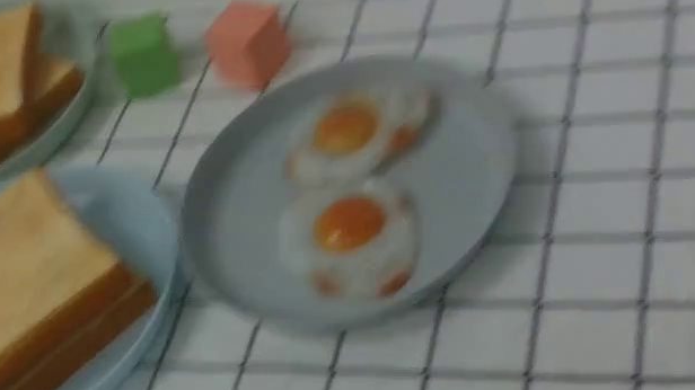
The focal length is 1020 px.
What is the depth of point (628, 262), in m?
0.498
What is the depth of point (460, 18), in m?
0.640
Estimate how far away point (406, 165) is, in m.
0.574
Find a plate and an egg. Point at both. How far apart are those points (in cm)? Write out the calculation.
Plate: pixel (451, 174), depth ≈ 56.1 cm
Egg: pixel (345, 227), depth ≈ 54.5 cm
Offset across the image ≈ 6.6 cm
Depth offset = 56.1 − 54.5 = 1.6 cm
Total distance = √(offset across the image² + depth offset²) = √(6.6² + 1.6²) = 6.8 cm
